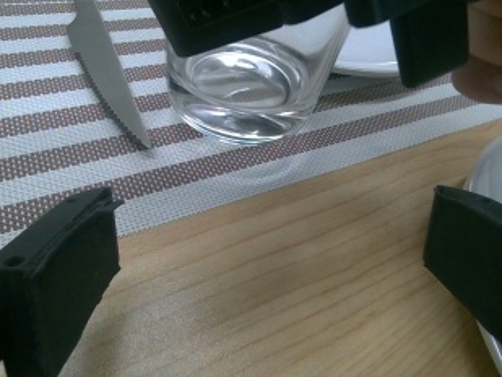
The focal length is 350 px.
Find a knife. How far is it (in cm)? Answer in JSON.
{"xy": [86, 31], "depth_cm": 18.8}
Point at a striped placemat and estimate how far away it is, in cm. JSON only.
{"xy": [54, 150], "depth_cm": 14.4}
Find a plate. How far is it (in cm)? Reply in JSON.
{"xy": [364, 41], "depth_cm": 24.1}
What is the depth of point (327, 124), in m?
0.187
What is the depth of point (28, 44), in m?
0.179
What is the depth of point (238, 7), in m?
0.085
